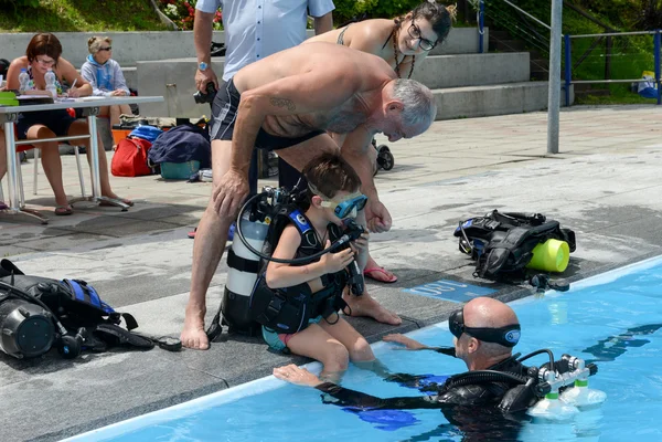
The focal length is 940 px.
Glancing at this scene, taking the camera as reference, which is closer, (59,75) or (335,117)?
(335,117)

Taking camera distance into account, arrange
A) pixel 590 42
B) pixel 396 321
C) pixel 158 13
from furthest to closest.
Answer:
pixel 590 42
pixel 158 13
pixel 396 321

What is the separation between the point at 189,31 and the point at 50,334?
14.5 meters

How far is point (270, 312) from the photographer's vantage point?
14.1 ft

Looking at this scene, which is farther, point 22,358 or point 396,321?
point 396,321

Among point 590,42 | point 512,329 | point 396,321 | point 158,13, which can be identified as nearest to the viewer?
point 512,329

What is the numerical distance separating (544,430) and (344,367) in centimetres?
96

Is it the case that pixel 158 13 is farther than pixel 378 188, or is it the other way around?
pixel 158 13

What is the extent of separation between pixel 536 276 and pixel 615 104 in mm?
15895

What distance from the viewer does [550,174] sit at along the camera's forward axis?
987 centimetres

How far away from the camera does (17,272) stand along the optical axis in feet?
15.3

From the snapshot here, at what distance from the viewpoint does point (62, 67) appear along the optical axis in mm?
9344

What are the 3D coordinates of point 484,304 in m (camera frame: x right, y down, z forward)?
(0.63, 0.34, 3.84)

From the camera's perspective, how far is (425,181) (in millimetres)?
9805

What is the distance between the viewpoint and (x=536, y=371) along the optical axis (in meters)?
3.73

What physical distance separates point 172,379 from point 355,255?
117 cm

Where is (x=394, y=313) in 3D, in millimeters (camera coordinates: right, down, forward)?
(337, 489, 4977)

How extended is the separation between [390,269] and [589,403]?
216 centimetres

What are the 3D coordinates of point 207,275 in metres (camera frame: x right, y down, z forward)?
(-0.60, 0.27, 4.57)

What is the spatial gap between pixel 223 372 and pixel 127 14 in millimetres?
15347

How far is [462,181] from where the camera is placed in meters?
9.54

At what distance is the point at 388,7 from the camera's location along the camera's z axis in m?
20.2

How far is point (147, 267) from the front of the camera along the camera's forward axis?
6.13m
